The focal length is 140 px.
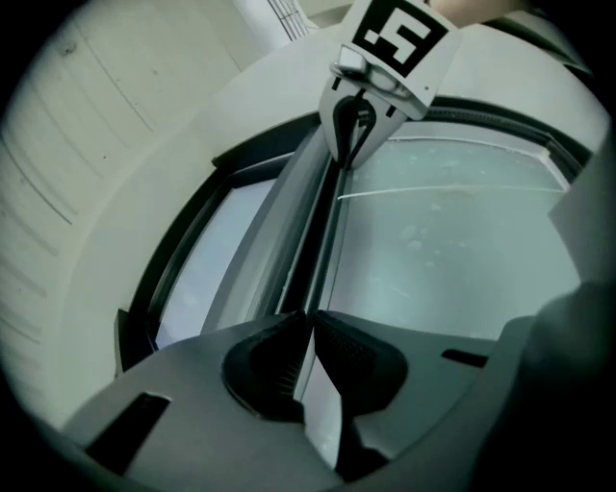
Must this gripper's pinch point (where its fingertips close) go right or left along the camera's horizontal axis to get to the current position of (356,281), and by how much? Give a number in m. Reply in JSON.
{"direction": "right", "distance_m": 0.058}

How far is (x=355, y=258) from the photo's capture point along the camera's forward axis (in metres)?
0.209

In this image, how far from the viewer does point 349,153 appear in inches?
6.96

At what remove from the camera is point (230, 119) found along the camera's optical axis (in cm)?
47.5

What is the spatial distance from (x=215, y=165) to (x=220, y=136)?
0.586ft

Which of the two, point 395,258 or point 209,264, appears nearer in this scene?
point 395,258

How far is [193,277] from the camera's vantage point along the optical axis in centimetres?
39.9

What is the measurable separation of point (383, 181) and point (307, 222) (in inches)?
8.68

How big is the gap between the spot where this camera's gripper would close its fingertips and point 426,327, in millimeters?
140

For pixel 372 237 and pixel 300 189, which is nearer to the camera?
pixel 300 189

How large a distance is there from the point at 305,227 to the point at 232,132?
0.728 m

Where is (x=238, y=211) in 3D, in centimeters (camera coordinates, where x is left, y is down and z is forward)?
(26.5, -12.2, 50.8)

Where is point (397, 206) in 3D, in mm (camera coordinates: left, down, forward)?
(-154, -67, 227)

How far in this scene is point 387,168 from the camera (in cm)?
28.2

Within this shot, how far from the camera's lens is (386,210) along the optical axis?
0.229 metres

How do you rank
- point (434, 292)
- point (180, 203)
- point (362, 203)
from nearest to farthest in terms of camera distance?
point (434, 292) → point (362, 203) → point (180, 203)

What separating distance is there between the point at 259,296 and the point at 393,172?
0.338 metres

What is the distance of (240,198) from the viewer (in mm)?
576

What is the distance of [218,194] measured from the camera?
664 mm

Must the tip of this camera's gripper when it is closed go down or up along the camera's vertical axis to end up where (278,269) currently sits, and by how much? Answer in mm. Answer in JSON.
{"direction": "up", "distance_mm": 30}

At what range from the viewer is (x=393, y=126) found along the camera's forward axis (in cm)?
11.6

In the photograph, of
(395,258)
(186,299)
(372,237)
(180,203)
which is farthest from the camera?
(180,203)

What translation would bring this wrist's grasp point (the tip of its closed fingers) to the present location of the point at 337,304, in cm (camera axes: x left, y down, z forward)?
(-3.0, 2.7, 7.4)

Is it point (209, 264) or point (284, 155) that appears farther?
point (284, 155)

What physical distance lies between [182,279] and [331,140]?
0.615 m

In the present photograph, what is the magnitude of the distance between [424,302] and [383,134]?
204 millimetres

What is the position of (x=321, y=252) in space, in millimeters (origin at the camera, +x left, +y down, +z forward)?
(-14, 8, 147)
